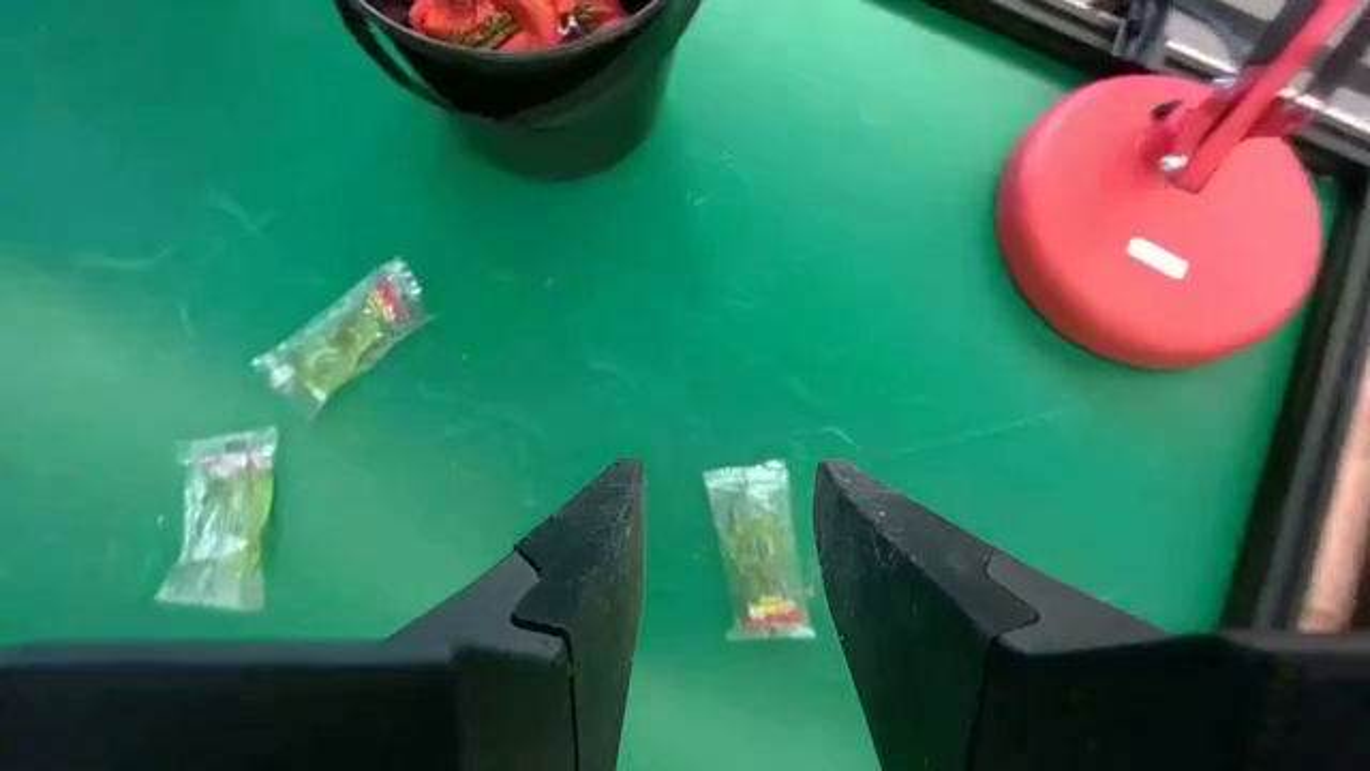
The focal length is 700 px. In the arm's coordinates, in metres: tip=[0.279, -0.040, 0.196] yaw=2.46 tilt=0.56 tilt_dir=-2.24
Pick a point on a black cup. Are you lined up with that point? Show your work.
Black cup: at (553, 108)
Where the gripper would land: (710, 514)
Error right in the image ≈ -0.059 m
Error up in the image ≈ 0.146 m
Image right, in the arm's axes = (cos(yaw), sin(yaw)) = (cos(2.46), sin(2.46)) = (-0.777, 0.630)
Image up, in the arm's axes = (-sin(yaw), cos(yaw)) = (-0.630, -0.777)
Move = error right × image right + error up × image up = -0.059 × (-0.777, 0.630) + 0.146 × (-0.630, -0.777) = (-0.046, -0.151) m
New position = tip + move = (0.279, -0.040) + (-0.046, -0.151) = (0.233, -0.191) m
Length of the move = √((-0.046)² + (-0.151)²) = 0.158 m
Lined up (within 0.02 m)? 0.158 ≥ 0.02, so no
